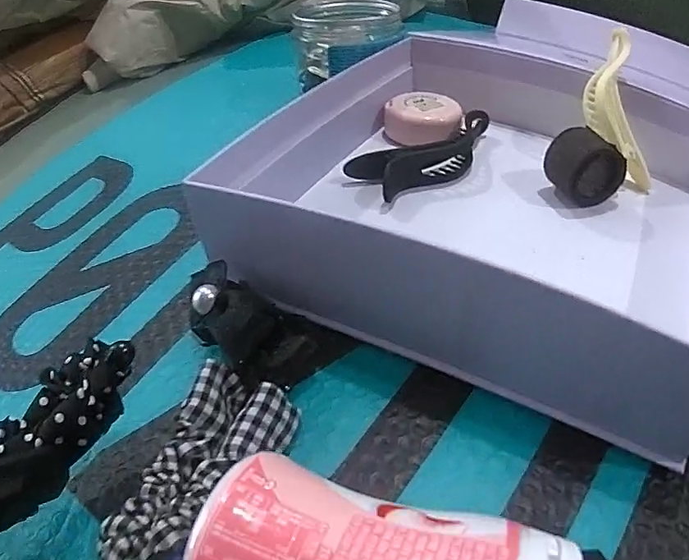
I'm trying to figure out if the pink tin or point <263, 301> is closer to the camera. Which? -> Point <263, 301>.
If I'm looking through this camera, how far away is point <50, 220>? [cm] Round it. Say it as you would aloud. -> Twenty-nine centimetres.
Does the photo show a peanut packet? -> Nope.
